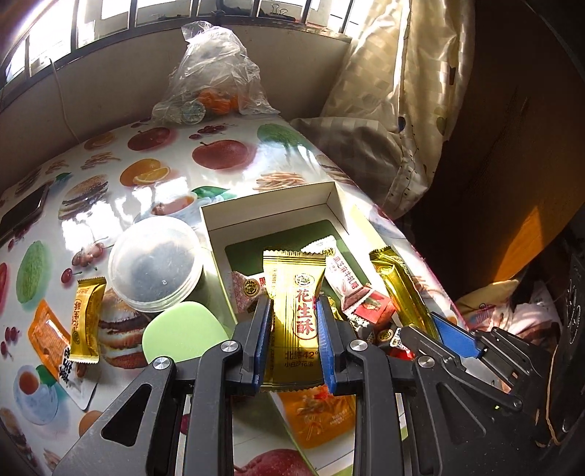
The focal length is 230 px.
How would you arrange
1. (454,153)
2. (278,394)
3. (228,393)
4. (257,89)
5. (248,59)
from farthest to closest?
(454,153) → (257,89) → (248,59) → (278,394) → (228,393)

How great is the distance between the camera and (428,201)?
2.308 feet

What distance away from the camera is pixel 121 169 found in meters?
0.249

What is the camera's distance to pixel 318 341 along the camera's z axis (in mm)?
104

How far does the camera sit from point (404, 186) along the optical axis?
1.726 ft

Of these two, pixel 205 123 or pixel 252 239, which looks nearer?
pixel 252 239

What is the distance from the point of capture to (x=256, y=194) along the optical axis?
205mm

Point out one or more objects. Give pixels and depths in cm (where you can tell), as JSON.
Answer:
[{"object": "gold peanut-crisp packet", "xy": [296, 308], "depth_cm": 11.2}, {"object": "white box", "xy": [277, 209], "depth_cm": 23.3}, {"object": "orange sachet", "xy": [45, 337]}, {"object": "small gold packet", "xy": [85, 315]}]

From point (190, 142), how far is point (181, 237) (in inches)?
9.76

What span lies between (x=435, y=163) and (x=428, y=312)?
53.5cm

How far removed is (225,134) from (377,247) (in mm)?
299

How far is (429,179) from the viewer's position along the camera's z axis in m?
0.520

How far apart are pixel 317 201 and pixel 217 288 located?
147 millimetres

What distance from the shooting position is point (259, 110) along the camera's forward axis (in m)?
0.345

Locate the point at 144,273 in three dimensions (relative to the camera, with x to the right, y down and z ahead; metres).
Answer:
(-0.091, 0.017, 0.119)

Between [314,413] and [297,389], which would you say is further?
[314,413]

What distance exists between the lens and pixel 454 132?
48.7cm

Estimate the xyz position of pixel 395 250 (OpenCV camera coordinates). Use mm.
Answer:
(121, 5, 241)
